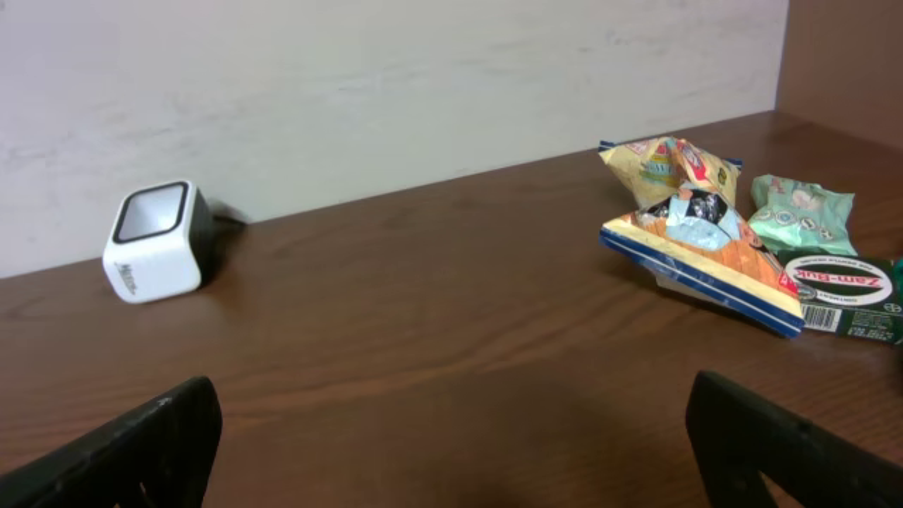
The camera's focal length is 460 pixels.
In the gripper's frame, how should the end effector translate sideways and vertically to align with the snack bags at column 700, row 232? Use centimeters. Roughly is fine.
16 cm right / 4 cm down

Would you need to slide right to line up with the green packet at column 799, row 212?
yes

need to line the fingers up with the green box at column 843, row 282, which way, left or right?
right

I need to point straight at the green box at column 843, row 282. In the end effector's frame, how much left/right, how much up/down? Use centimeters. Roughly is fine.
26 cm right / 7 cm down

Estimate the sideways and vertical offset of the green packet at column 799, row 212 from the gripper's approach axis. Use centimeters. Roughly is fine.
28 cm right / 5 cm down

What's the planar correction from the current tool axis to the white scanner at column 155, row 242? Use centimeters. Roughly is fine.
28 cm left / 10 cm down

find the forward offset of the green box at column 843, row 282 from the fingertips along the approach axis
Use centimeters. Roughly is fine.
20 cm

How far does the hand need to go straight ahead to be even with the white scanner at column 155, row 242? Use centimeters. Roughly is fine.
33 cm

